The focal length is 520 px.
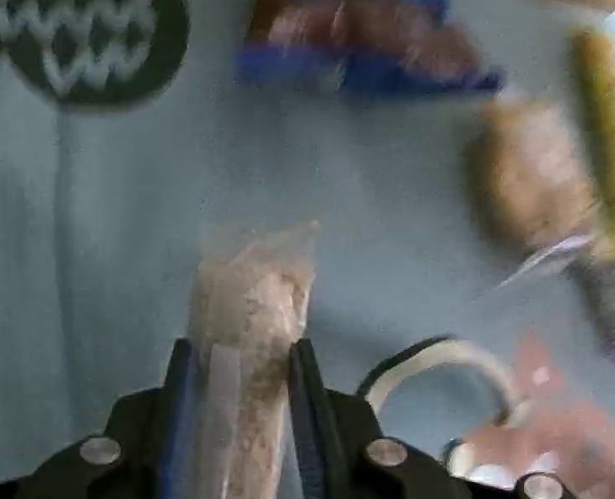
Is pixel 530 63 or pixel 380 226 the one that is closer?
pixel 380 226

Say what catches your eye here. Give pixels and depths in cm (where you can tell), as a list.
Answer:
- yellow-green bar [612,142]: 22.6 cm
- tan snack [536,176]: 18.5 cm
- slim clear-wrapped grain bar [247,362]
- blue-and-brown packet [351,24]: 15.5 cm

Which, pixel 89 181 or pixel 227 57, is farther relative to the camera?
pixel 227 57

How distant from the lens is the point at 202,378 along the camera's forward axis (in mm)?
120

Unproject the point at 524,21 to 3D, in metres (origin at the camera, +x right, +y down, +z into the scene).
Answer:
(0.119, -0.118, 0.240)

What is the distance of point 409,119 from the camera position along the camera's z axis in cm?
20.1

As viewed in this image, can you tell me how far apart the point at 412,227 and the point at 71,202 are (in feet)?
0.394

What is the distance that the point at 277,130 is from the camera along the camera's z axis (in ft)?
0.597

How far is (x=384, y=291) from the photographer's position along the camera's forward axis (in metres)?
0.180

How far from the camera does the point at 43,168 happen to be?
152mm

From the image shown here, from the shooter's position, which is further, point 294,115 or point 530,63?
point 530,63

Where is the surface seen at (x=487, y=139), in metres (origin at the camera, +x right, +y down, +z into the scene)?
(0.078, -0.046, 0.211)

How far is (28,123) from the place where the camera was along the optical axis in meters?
0.155

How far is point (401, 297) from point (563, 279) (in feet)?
0.273

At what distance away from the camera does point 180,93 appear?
0.174m

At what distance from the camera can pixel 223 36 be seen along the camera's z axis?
18.5cm

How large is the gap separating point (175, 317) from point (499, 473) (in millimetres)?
135

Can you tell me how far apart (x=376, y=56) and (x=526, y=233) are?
9.1 centimetres
